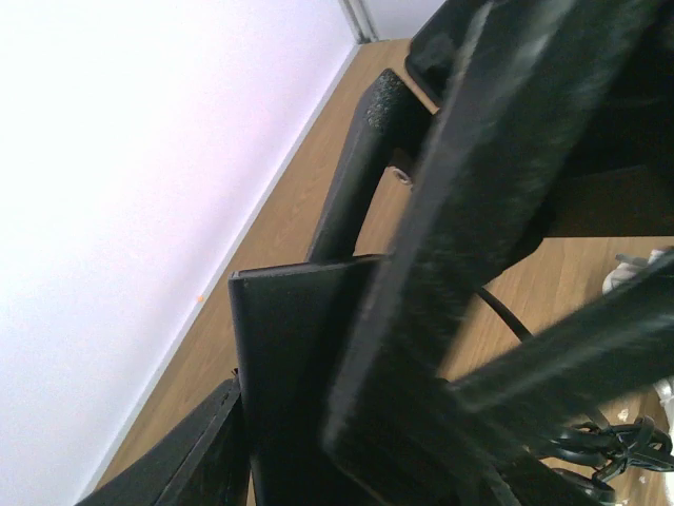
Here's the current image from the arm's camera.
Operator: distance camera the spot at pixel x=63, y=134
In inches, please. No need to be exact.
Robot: It's 15 inches away.
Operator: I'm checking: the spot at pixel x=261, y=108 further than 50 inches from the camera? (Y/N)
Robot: N
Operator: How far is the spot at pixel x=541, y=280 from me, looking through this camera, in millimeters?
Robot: The spot at pixel x=541, y=280 sits about 352 millimeters away.
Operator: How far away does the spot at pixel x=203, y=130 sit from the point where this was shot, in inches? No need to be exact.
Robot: The depth is 20 inches.
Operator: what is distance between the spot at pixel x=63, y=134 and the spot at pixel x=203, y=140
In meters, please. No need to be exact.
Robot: Around 0.16 meters.
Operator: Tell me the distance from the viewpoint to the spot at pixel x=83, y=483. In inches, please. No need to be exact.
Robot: It's about 18 inches away.
